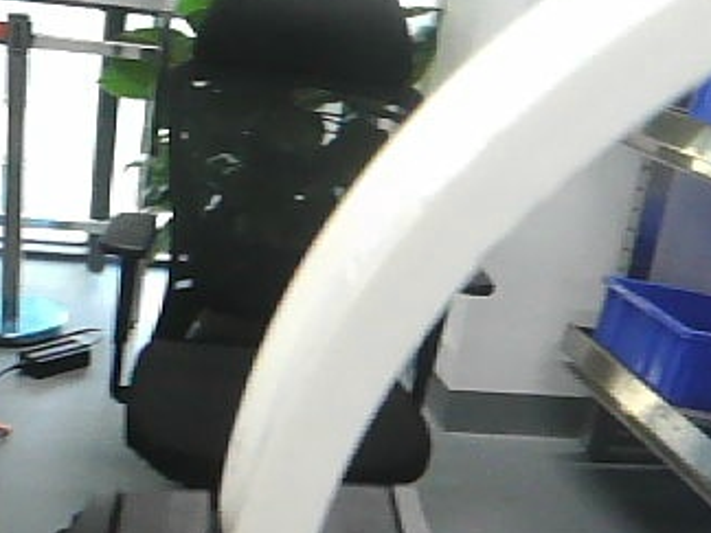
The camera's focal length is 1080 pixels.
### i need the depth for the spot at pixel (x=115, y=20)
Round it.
The depth is 286 cm.

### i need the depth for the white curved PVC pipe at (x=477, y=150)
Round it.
The depth is 7 cm.

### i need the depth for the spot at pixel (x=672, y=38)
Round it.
The depth is 7 cm.

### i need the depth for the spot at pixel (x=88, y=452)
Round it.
The depth is 231 cm.

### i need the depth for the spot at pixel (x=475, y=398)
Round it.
The depth is 267 cm.

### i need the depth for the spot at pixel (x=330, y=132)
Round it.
The depth is 200 cm.

